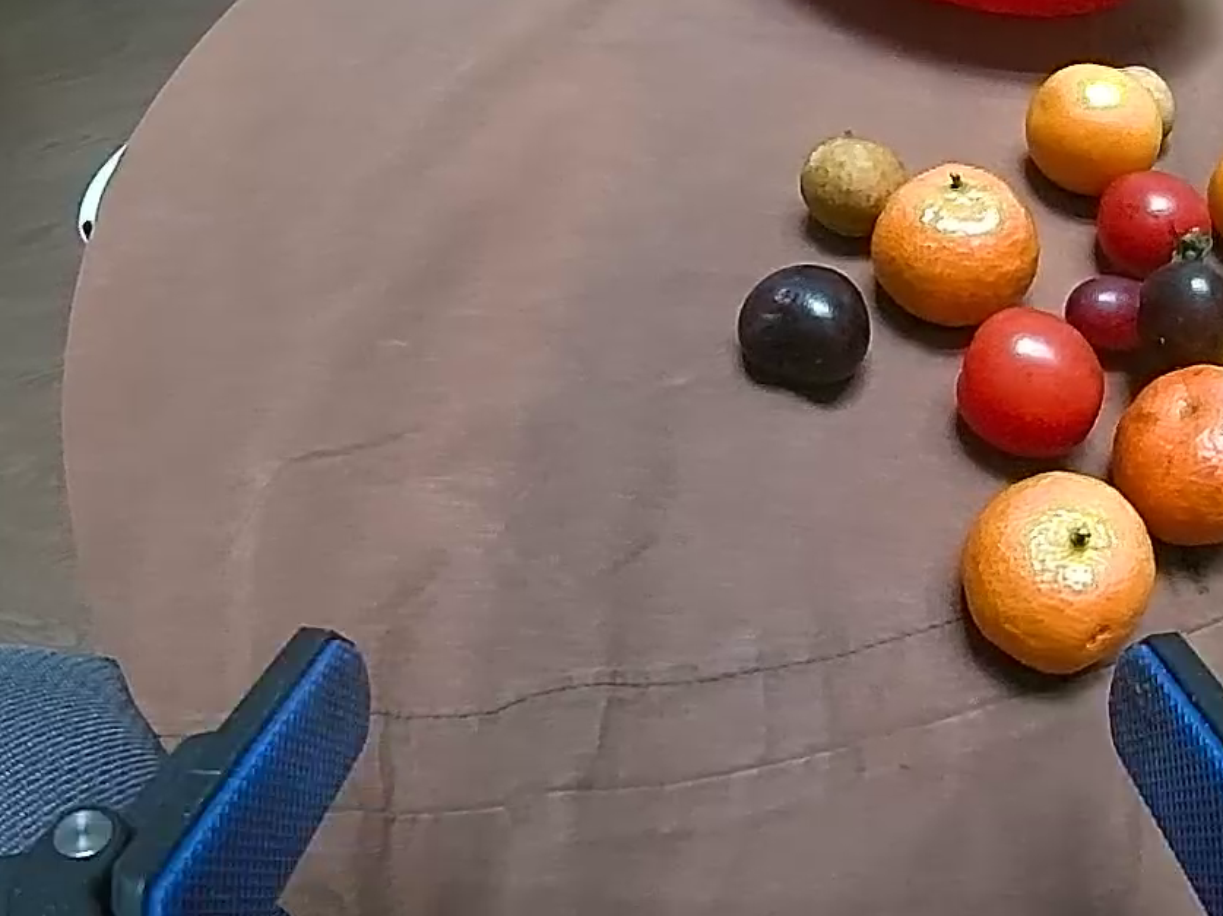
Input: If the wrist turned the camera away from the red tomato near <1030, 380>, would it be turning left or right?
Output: left
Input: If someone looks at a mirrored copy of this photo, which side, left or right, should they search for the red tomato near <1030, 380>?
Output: left
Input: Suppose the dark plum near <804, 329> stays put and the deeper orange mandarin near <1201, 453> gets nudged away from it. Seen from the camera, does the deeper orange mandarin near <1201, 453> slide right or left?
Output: right
